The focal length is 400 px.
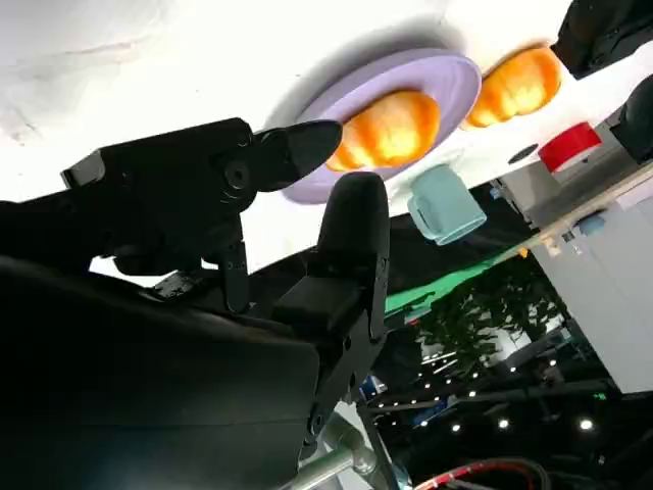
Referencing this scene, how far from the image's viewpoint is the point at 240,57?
0.230 meters

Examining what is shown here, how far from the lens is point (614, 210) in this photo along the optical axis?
2.018 meters

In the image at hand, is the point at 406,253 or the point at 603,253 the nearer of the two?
the point at 406,253

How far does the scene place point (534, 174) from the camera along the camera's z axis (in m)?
2.048

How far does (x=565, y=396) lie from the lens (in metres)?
4.286

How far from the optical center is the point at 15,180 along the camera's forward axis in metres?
0.235

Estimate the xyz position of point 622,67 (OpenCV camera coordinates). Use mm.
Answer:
(402, -246, 537)

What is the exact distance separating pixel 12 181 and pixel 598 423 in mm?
5203

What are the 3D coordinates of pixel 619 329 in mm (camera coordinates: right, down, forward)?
(1686, 463, 2276)

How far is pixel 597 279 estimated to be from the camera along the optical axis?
2.254 metres

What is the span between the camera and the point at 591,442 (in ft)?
13.325

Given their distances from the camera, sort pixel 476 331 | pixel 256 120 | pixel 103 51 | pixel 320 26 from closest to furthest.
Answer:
pixel 103 51 → pixel 320 26 → pixel 256 120 → pixel 476 331

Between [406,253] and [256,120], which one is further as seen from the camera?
[406,253]

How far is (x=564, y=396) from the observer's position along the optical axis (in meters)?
4.286

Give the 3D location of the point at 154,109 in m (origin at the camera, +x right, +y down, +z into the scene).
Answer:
(-0.102, -0.083, 0.235)

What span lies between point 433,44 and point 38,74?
0.836 feet

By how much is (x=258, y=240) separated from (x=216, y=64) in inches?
11.64

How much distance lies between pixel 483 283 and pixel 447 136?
417.5 cm

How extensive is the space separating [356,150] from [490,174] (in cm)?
48.8

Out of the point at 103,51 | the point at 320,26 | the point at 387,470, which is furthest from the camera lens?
the point at 387,470

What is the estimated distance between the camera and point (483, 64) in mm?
361

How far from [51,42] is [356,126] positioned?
208mm
